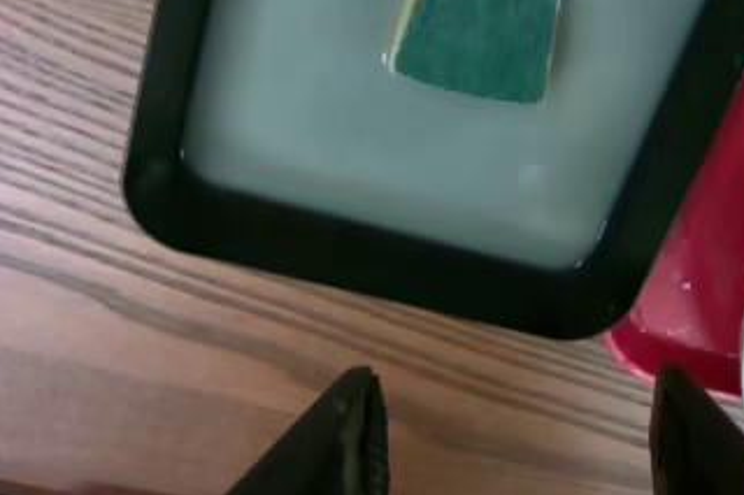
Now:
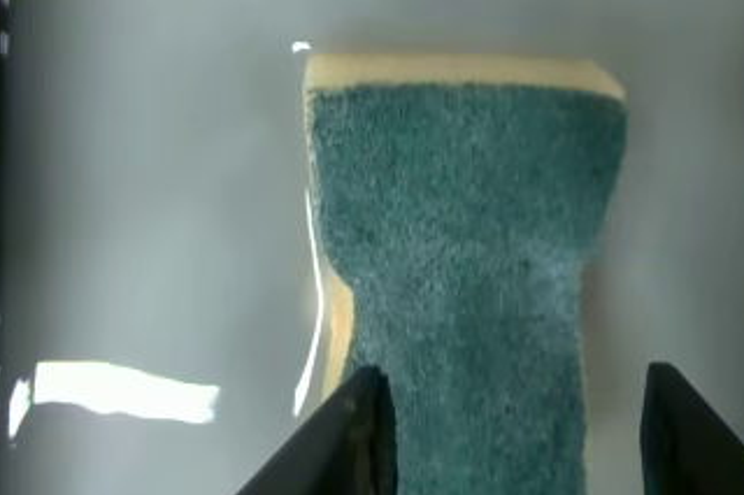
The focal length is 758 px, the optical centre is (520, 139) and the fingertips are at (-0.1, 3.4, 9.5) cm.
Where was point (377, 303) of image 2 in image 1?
out of view
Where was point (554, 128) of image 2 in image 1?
out of view
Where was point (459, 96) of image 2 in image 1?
out of view
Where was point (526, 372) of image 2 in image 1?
[525, 3]
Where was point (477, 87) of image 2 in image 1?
out of view
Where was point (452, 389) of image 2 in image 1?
out of view
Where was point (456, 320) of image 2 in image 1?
out of view
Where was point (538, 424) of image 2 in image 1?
[526, 34]
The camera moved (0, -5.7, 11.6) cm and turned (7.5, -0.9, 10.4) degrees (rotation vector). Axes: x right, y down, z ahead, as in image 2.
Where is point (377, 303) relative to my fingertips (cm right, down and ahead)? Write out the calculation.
In image 1: out of view, so can't triangulate
Depth by eye ≈ 13.2 cm
Right of the camera = (x - centre x) · depth / focal length = (377 - 520) · 13.2 / 758 = -2.5 cm
Down from the camera = (y - centre y) · depth / focal length = (303 - 139) · 13.2 / 758 = 2.9 cm
From the fingertips = (right, down, depth) - fingertips = (-2.5, 2.9, 13.2) - (-0.1, 3.4, 9.5) = (-2.4, -0.5, 3.7) cm
Between the fingers? no
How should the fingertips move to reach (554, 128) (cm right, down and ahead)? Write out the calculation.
In image 1: out of view, so can't triangulate
Depth by eye ≈ 12.8 cm
Right of the camera = (x - centre x) · depth / focal length = (554 - 520) · 12.8 / 758 = 0.6 cm
Down from the camera = (y - centre y) · depth / focal length = (128 - 139) · 12.8 / 758 = -0.2 cm
From the fingertips = (right, down, depth) - fingertips = (0.6, -0.2, 12.8) - (-0.1, 3.4, 9.5) = (0.7, -3.6, 3.3) cm
Between the fingers? no
